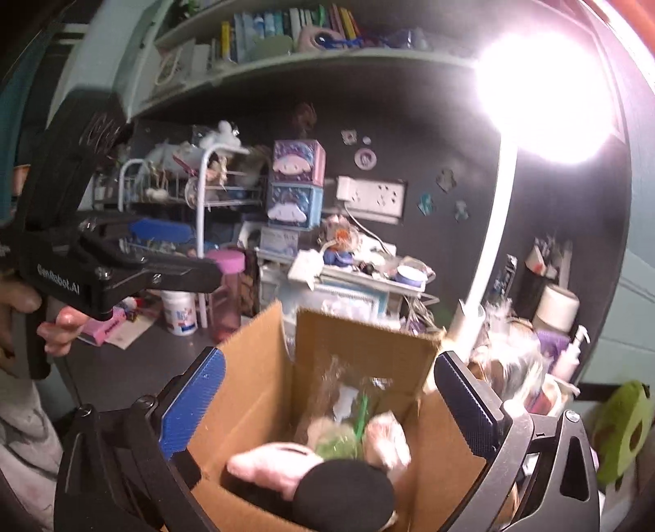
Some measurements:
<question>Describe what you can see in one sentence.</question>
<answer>My gripper's jaws are over an open cardboard box holding several small items, on a cluttered desk with shelves, a power strip and a glowing lamp, while a person's hand holds another black gripper device at the left.</answer>
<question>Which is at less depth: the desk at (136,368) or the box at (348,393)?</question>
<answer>the box</answer>
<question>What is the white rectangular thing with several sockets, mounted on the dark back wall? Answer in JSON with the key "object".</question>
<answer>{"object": "power strip"}</answer>
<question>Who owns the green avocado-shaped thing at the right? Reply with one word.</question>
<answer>Unknown</answer>
